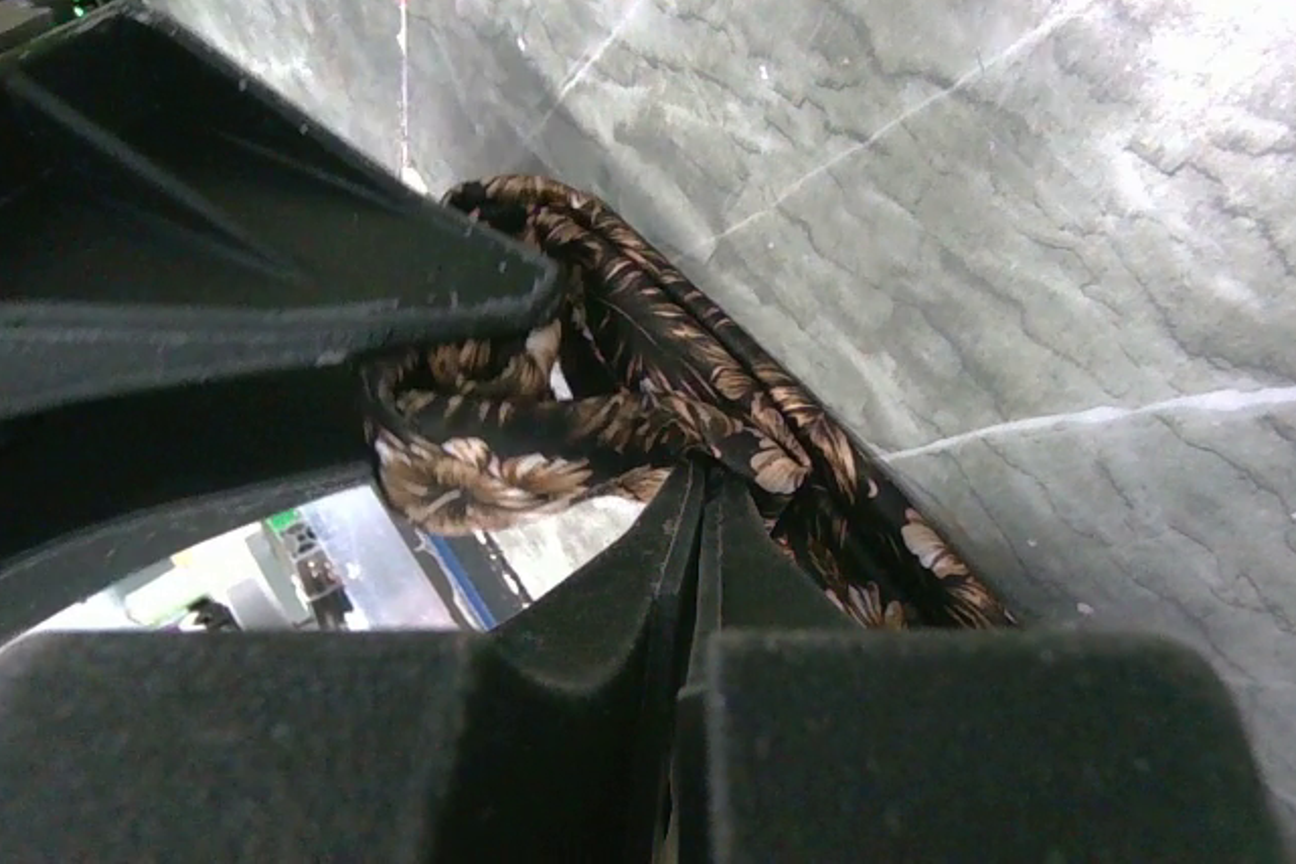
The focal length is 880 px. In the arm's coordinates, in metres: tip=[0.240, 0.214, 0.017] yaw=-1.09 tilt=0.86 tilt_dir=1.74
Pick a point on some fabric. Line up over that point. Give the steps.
Fabric: pixel (497, 454)
Where the gripper would land: (756, 456)
Error right in the picture ≈ -0.014 m
Error up in the picture ≈ 0.015 m
Picture right, in the arm's axes = (cos(yaw), sin(yaw)) = (cos(-1.09), sin(-1.09)) = (0.462, -0.887)
Picture up, in the arm's axes = (-sin(yaw), cos(yaw)) = (0.887, 0.462)
Move = error right × picture right + error up × picture up = -0.014 × (0.462, -0.887) + 0.015 × (0.887, 0.462) = (0.007, 0.019) m
New position = tip + move = (0.240, 0.214) + (0.007, 0.019) = (0.247, 0.233) m
Distance to move = √(0.007² + 0.019²) = 0.02025 m
Lined up to begin with (within 0.02 m)? 0.02025 ≥ 0.02, so no
